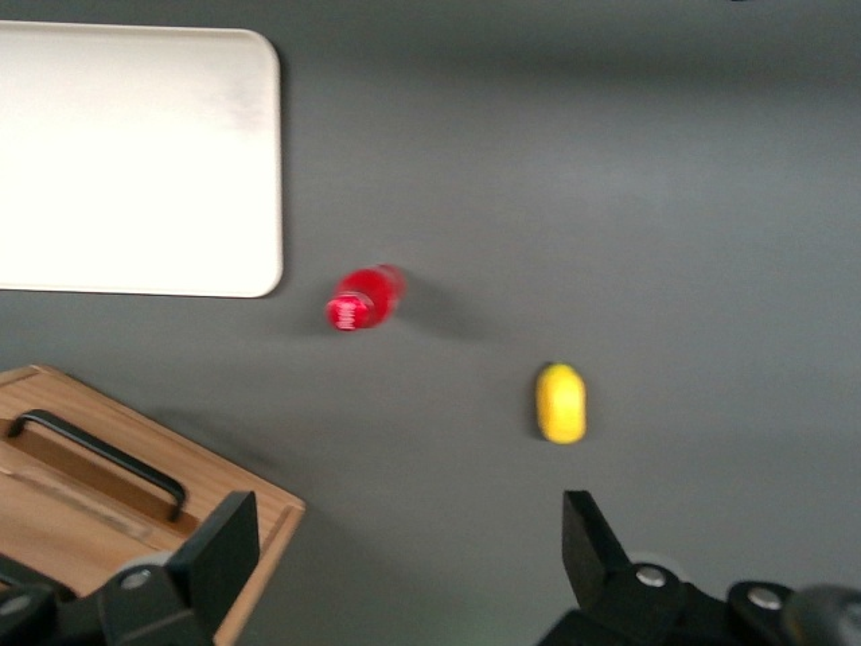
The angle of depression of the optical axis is 80°.
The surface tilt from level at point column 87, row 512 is 89°.
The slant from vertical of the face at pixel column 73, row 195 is 90°.
